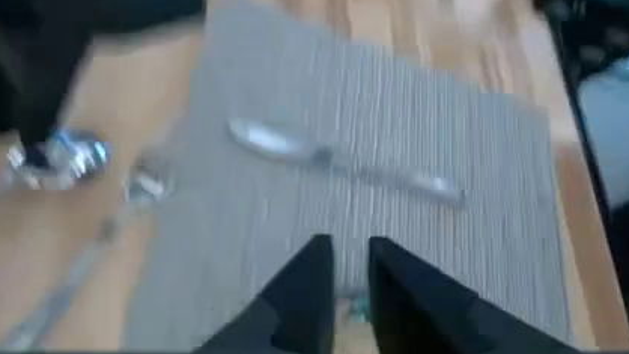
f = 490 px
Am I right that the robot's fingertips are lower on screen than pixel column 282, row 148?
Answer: Yep.
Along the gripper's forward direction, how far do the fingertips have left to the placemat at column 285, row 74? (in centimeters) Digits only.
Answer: 32.2
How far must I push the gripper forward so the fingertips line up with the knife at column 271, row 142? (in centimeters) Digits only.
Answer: 27.2
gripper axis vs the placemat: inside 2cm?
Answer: Nope.
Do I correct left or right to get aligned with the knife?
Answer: left
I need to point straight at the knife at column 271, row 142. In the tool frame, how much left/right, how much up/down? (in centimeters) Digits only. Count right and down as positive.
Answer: [-4.4, 5.1]
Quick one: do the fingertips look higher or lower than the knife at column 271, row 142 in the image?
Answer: Lower.
